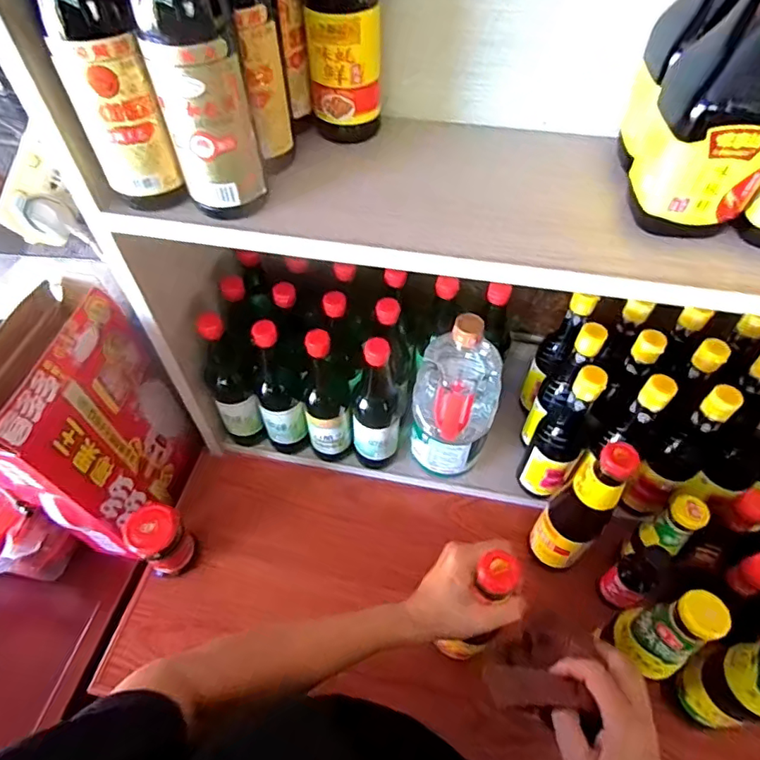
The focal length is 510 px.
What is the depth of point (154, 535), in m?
0.660
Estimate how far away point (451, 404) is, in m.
0.637
